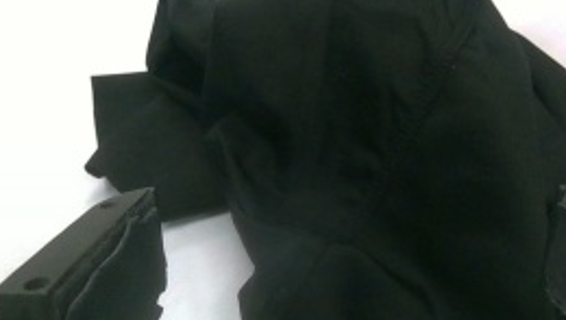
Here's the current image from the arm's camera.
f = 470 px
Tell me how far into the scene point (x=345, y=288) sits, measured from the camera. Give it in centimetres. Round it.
14 centimetres.

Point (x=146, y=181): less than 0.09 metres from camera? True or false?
False

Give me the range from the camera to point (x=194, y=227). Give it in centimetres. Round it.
Point (x=194, y=227) sits about 19 centimetres away.

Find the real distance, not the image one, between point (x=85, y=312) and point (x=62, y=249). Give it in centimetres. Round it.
My estimate is 1 centimetre.

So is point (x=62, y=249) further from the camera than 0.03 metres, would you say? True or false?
True

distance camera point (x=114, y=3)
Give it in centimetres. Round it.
It's roughly 30 centimetres from the lens.

